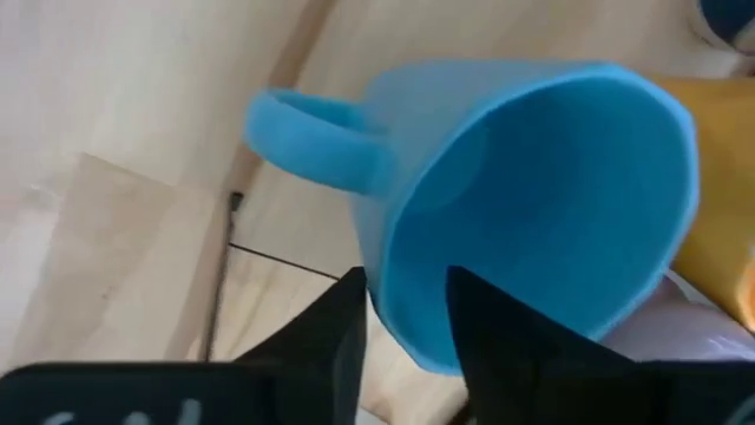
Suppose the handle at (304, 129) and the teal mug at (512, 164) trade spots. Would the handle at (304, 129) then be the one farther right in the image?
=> yes
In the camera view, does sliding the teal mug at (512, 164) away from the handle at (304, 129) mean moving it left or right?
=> right
